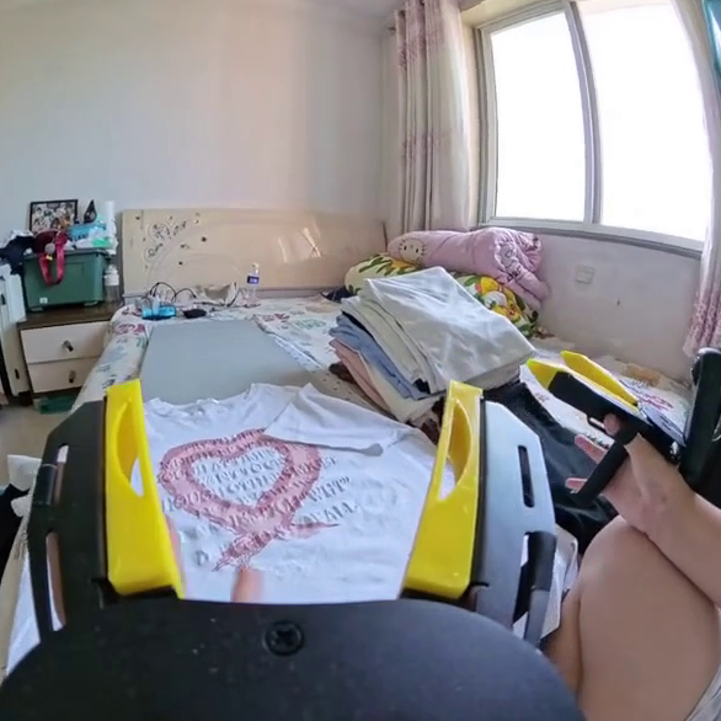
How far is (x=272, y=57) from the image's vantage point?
197.5cm

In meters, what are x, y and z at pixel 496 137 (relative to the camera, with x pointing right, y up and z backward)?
(1.054, 1.597, -2.155)

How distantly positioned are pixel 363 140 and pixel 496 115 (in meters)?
1.107

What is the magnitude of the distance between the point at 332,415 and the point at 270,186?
7.415ft

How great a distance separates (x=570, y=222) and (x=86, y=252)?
285.2 cm

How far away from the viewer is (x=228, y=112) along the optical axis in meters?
1.982

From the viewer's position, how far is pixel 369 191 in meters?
2.798

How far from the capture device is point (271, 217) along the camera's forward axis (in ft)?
7.844

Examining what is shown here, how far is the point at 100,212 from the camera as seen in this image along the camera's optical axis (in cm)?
168.0

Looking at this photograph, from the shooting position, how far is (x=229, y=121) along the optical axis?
200.7 centimetres

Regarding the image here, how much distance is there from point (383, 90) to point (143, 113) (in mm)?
1974

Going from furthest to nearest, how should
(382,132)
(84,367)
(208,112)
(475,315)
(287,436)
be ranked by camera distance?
1. (382,132)
2. (208,112)
3. (84,367)
4. (475,315)
5. (287,436)

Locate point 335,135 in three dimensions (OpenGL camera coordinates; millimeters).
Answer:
(-136, 1814, -2467)

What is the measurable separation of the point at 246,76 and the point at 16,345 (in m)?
2.401

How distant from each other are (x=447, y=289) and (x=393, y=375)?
1.009 feet

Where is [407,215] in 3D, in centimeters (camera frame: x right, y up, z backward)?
(38.9, 109.6, -253.3)

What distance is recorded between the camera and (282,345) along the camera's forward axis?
3.984 feet

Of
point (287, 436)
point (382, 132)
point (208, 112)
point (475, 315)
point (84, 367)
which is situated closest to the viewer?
point (287, 436)

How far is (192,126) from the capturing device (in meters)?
1.888

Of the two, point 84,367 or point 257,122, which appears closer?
point 84,367

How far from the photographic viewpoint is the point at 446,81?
1.943m

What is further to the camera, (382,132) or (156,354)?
(382,132)

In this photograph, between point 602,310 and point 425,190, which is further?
point 425,190
